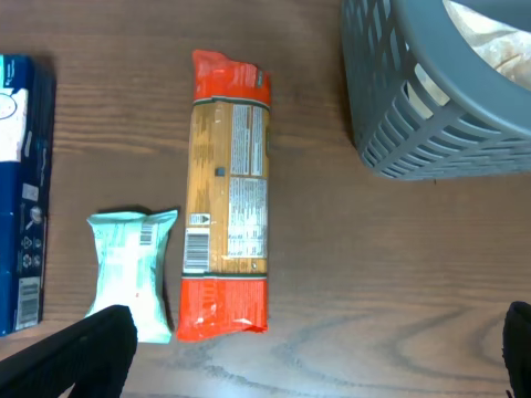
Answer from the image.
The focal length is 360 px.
lateral correction for the teal packet located at x=131, y=233: Left.
which closer to hand, the orange-ended packet located at x=225, y=276 or the blue tissue pack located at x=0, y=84: The orange-ended packet.
depth reading for the teal packet located at x=131, y=233: 34 centimeters.
